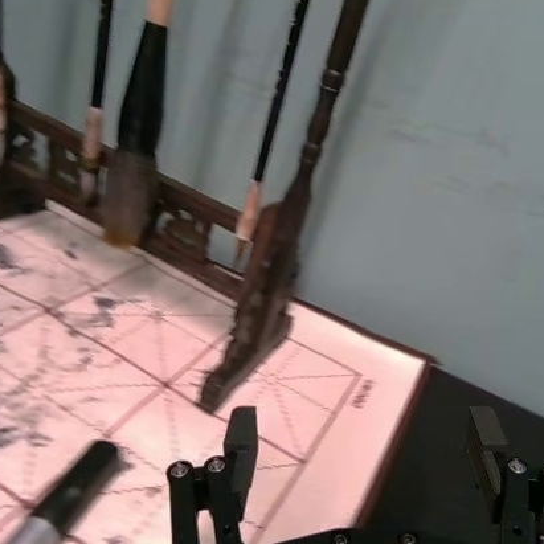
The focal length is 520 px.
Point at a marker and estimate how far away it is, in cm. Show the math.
Location: (57, 511)
Edge pixels: (37, 503), (69, 531)
Size in pixels = √((69 - 37)² + (531 - 503)²) = 43 px
True size ≈ 1.9 cm
Depth = focal length · true size / size in pixels = 520 · 1.9 / 43 = 23.0 cm
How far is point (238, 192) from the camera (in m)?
0.44
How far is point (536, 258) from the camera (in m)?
0.39
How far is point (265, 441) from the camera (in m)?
0.30
